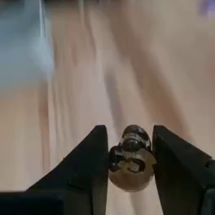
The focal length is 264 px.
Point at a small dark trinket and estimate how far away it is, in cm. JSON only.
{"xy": [130, 161], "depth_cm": 9.2}
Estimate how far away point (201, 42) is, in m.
0.419
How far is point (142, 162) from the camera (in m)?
0.092
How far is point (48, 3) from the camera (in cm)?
55.7
